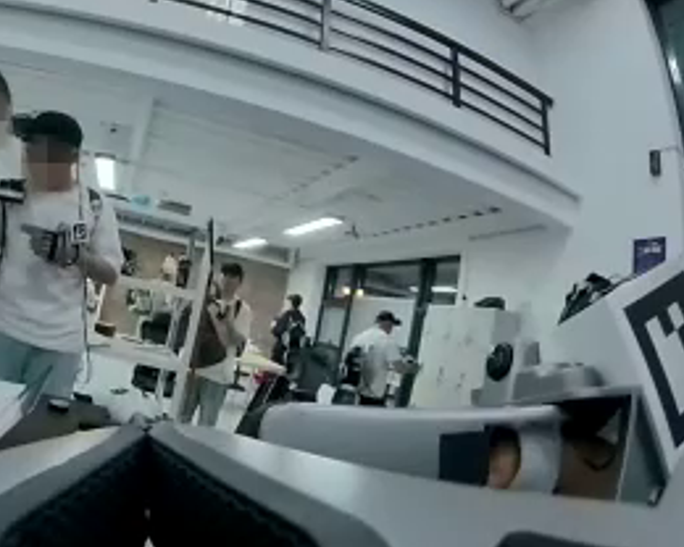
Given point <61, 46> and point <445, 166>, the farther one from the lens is point <445, 166>.
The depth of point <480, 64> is 3.72 m.
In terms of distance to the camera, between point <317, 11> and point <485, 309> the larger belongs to point <485, 309>.
